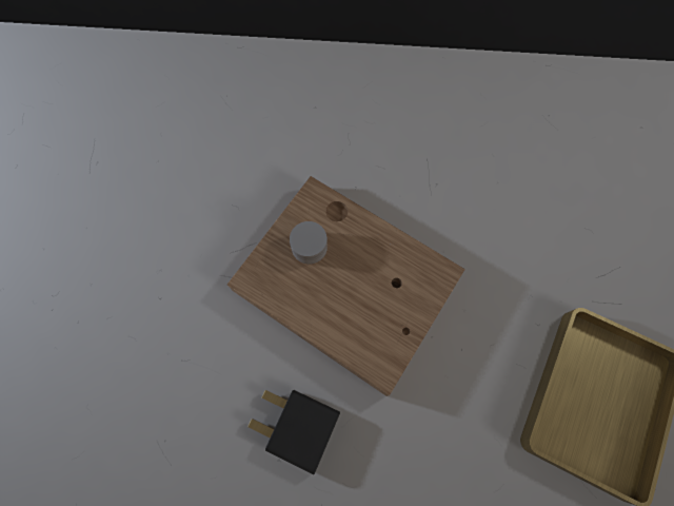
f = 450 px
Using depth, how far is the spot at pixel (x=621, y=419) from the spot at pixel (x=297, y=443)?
0.240 m
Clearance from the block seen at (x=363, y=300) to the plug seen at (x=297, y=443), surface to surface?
0.029 m
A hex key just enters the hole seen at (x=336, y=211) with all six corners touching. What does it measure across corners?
0.018 m
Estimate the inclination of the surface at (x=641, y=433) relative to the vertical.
90°
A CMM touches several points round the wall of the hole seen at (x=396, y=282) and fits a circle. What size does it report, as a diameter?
0.008 m
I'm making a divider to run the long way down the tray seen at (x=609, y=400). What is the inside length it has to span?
0.110 m
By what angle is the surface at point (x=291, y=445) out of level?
0°
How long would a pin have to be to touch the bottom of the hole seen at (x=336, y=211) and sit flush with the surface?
0.005 m
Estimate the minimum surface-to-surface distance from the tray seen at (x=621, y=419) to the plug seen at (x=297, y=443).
0.134 m
